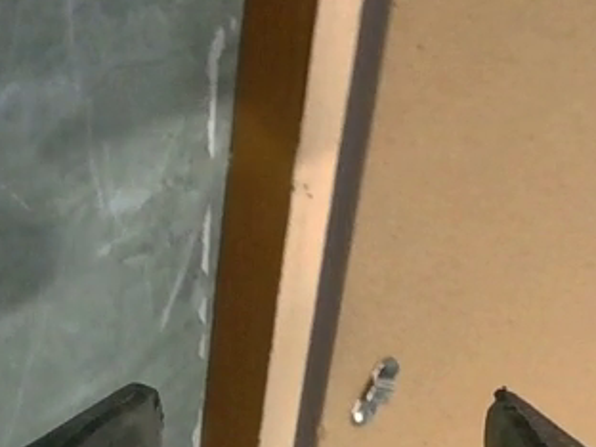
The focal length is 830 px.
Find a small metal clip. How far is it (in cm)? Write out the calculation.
Location: (381, 384)
Edges: (359, 424), (394, 361)
Apparent span = √((394 - 359)² + (424 - 361)²) = 72 px
True span ≈ 2.1 cm
Distance from the camera = focal length × true span / apparent span = 830 × 2.1 / 72 = 24.2 cm
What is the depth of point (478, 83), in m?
0.20
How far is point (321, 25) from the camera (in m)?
0.17
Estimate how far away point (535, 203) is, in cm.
23.3
